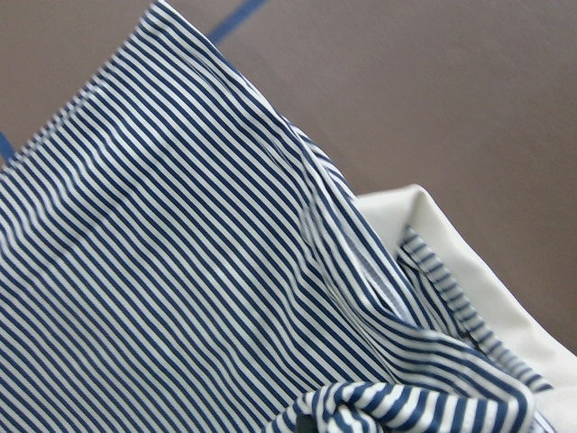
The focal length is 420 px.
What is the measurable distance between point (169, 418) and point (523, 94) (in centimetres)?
28.3

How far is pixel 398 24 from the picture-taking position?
0.840 feet

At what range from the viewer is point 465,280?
224mm

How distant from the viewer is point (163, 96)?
0.865 ft

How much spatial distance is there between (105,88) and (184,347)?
6.83 inches

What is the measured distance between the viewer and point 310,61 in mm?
258

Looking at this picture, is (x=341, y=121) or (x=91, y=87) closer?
(x=341, y=121)

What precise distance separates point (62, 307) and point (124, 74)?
6.04 inches

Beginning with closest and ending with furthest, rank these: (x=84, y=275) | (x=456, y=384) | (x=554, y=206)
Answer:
(x=456, y=384) → (x=554, y=206) → (x=84, y=275)

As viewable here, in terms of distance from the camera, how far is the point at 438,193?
9.45 inches

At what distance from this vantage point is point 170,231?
255 mm

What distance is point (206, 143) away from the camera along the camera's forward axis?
25.6 cm

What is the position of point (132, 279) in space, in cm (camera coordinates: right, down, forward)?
(-9.6, 3.9, 25.5)

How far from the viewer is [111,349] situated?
25.3cm

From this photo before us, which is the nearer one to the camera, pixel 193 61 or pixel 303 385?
pixel 303 385

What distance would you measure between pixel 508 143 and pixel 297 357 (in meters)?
0.172

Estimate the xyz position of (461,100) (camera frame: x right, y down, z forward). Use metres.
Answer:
(0.101, -0.068, 0.246)

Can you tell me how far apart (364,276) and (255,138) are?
10.4 cm

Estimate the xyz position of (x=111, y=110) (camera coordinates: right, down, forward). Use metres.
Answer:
(-0.115, -0.068, 0.270)

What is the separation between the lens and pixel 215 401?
0.804ft

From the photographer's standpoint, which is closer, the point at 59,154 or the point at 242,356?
the point at 242,356

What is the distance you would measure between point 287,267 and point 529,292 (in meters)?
0.135

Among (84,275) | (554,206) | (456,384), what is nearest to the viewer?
(456,384)
